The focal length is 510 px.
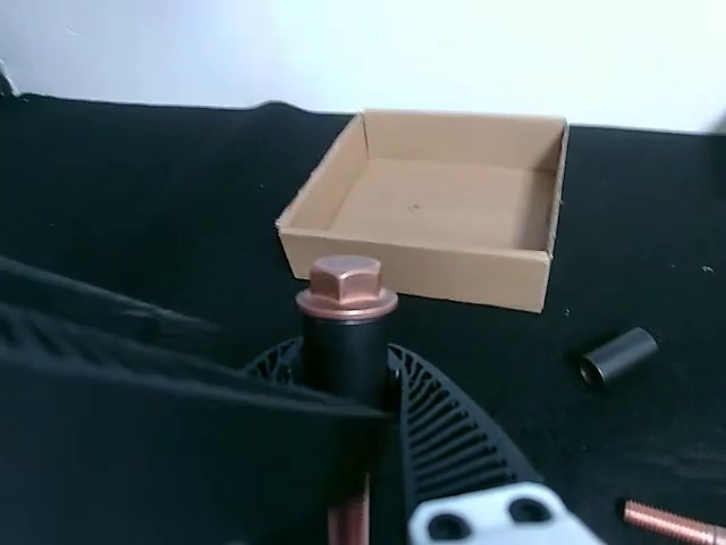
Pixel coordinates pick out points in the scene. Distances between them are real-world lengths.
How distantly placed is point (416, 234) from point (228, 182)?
0.17 meters

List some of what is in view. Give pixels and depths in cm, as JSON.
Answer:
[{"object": "black sleeve", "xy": [344, 346], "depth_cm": 10.8}]

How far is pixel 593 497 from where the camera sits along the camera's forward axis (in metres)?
0.21

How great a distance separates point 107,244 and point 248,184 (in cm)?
11.5

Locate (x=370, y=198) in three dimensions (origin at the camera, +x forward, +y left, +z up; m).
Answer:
(0.377, -0.010, 0.049)

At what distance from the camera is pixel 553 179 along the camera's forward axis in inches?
14.24

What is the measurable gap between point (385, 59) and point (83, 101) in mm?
381

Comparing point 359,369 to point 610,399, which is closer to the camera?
point 359,369

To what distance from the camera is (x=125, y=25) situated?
0.49 m

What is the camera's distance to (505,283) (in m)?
0.27

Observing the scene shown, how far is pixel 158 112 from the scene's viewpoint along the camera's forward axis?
0.55 m

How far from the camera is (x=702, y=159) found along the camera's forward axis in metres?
0.36

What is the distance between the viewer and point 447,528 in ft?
0.25

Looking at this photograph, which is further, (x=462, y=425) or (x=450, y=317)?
(x=450, y=317)

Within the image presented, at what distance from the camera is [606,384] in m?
0.24

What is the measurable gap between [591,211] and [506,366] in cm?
14.0

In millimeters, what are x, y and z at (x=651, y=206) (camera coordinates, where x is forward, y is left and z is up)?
(338, -192, 38)

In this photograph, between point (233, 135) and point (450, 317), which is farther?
point (233, 135)
